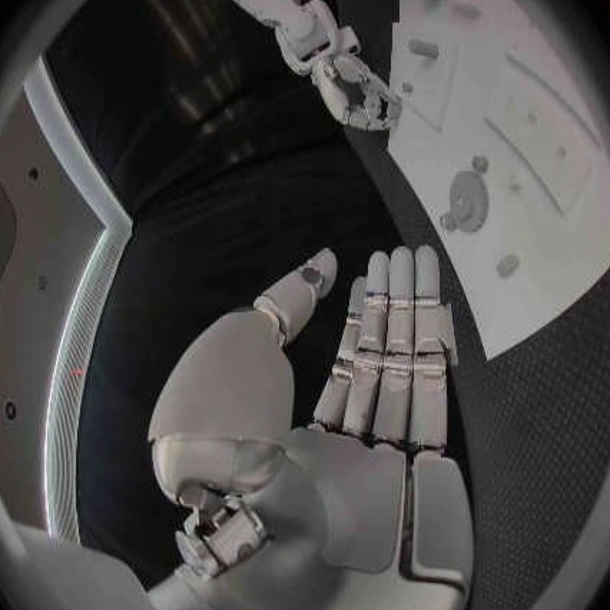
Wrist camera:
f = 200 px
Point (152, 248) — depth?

1200 mm

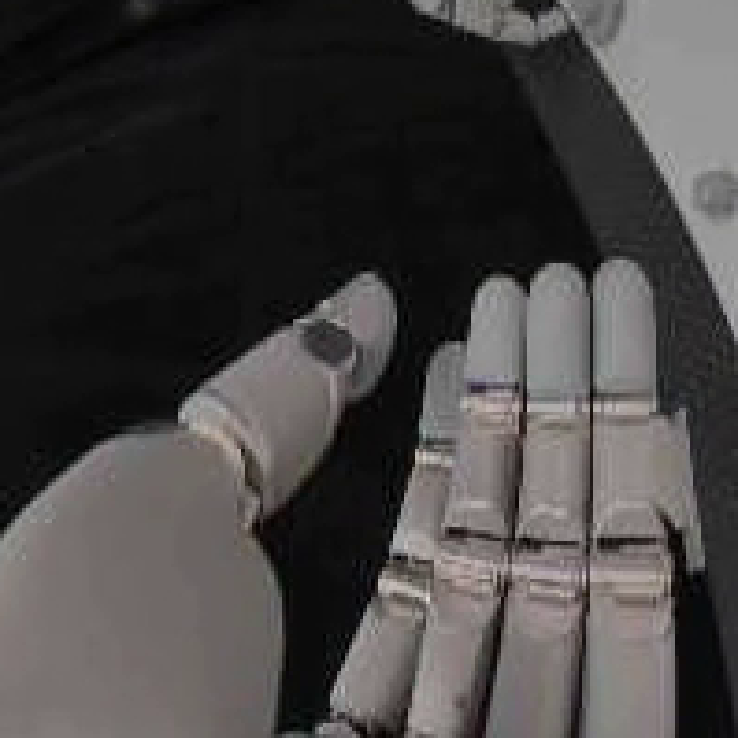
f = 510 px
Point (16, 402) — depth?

797 mm

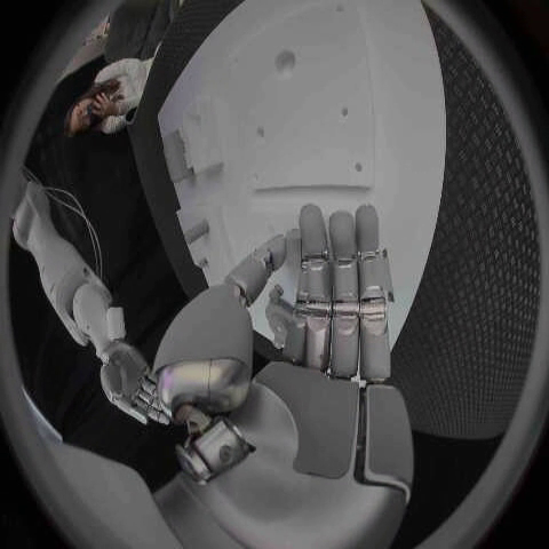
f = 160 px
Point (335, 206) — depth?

113 mm

